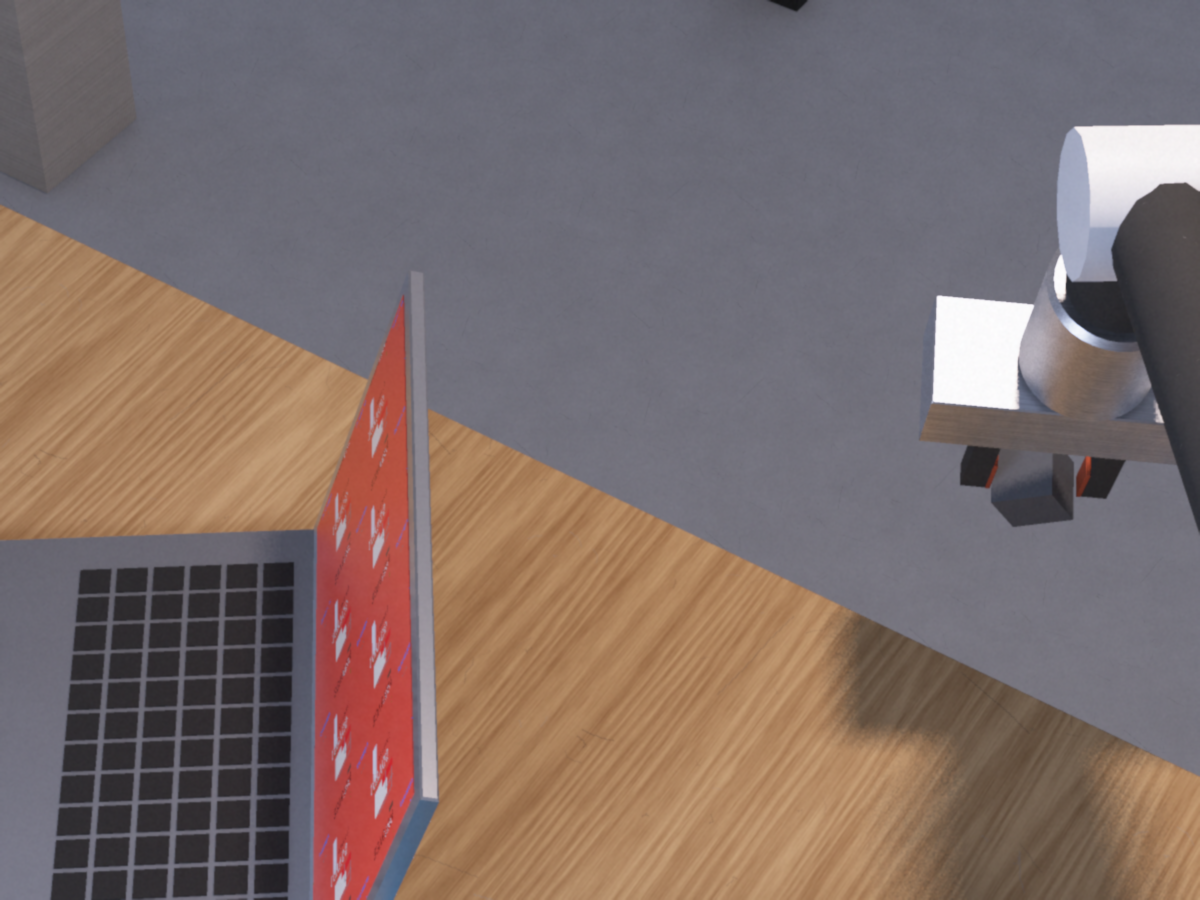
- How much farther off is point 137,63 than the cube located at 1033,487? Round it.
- About 6 ft
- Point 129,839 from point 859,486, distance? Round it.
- About 5 ft
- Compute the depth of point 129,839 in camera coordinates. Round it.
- About 4 ft
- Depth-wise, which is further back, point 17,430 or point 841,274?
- Point 841,274
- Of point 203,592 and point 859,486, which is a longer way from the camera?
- Point 859,486
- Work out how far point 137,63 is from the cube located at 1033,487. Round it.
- About 7 ft
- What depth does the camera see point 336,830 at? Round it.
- About 4 ft
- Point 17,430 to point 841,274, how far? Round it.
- About 5 ft
